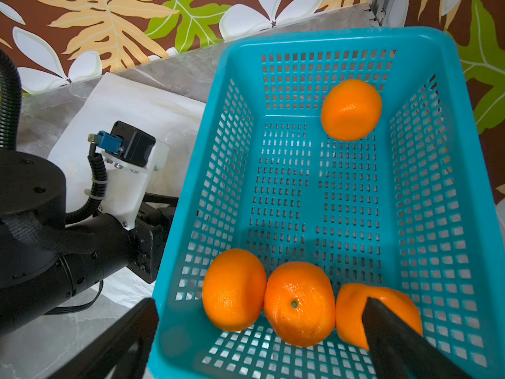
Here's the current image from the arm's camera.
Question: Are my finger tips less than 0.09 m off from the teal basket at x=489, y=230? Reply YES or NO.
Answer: NO.

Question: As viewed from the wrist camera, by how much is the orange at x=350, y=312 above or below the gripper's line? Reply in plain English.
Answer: It's 0.087 m down.

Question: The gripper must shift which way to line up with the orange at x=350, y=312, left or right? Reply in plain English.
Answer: I'm going with right.

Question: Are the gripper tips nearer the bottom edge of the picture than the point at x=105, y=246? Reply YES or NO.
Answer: YES.

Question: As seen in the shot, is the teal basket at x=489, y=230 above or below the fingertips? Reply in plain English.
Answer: The teal basket at x=489, y=230 appears above the fingertips in the shot.

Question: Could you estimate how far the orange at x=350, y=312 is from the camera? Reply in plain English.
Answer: Somewhere near 0.188 m.

